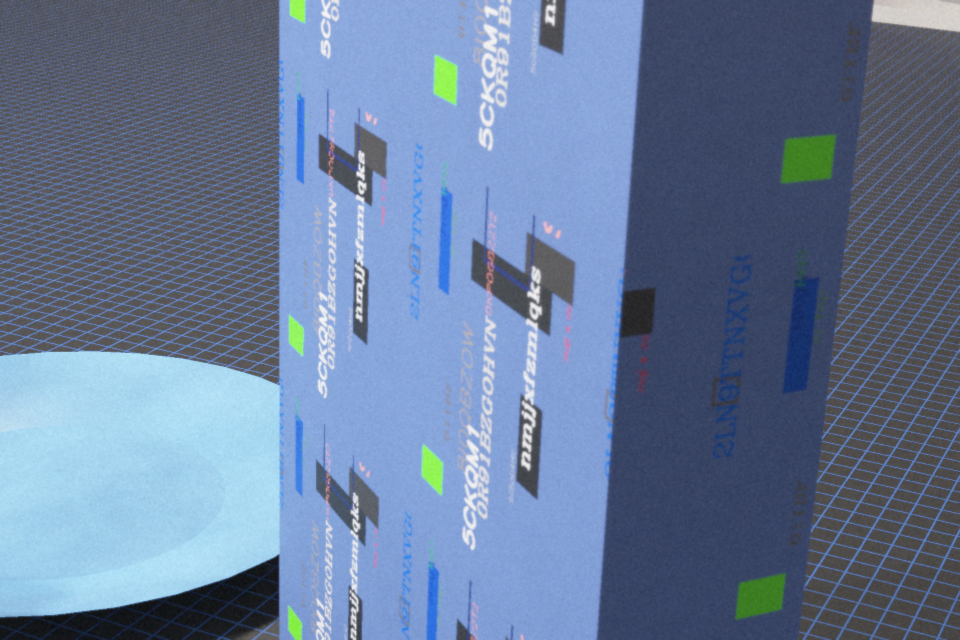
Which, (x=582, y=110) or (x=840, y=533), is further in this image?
(x=840, y=533)

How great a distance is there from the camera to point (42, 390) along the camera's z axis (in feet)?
2.518

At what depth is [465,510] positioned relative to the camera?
1.394 ft

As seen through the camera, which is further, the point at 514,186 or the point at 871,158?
the point at 871,158

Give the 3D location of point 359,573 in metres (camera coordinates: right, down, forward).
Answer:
(-0.034, 0.073, 0.499)

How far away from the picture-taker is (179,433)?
74.5 cm

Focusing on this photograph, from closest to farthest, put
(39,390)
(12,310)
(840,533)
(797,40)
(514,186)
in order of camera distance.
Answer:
(797,40)
(514,186)
(840,533)
(39,390)
(12,310)

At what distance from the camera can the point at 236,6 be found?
1.697m

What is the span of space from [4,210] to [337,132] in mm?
627

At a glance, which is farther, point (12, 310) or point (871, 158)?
point (871, 158)

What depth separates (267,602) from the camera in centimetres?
62.5

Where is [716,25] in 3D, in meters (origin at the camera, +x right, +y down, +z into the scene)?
(0.045, -0.056, 0.331)

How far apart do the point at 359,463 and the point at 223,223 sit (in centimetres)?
57.6

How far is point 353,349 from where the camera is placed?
48.2 centimetres

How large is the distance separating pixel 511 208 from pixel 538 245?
1.4cm

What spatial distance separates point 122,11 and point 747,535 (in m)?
1.374

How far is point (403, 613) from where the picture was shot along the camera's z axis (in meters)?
0.471

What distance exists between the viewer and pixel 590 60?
0.343m

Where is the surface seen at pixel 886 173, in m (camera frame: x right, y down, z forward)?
(0.282, -0.102, 1.211)

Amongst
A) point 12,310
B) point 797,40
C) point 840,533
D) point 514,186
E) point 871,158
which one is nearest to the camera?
point 797,40

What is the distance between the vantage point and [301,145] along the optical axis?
0.501m

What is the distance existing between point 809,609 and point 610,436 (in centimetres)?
30.9

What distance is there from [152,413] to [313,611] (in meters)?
0.240
